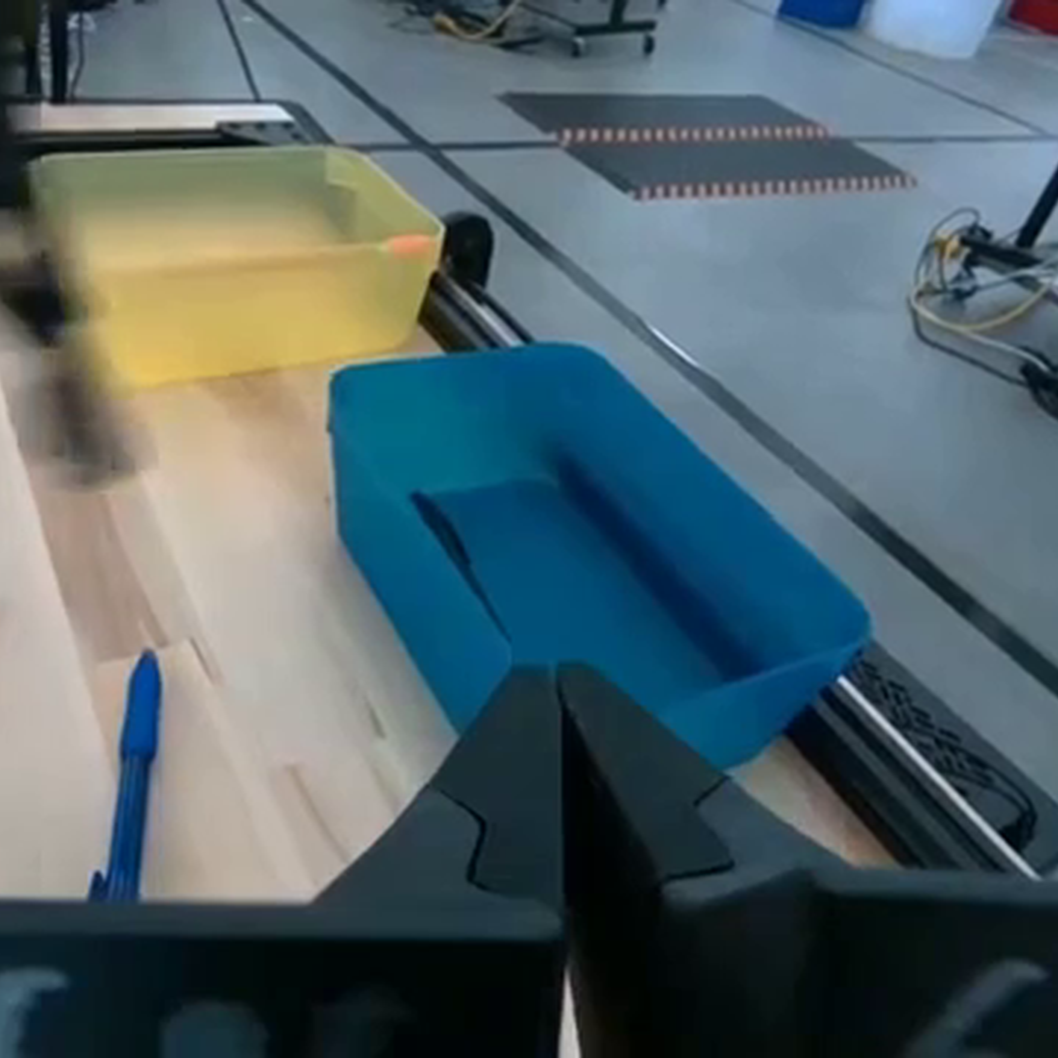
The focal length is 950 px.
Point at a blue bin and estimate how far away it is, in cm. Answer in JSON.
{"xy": [556, 542], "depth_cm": 41.2}
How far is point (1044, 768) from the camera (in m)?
1.452
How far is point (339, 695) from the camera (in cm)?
33.4
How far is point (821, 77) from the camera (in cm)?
474.3
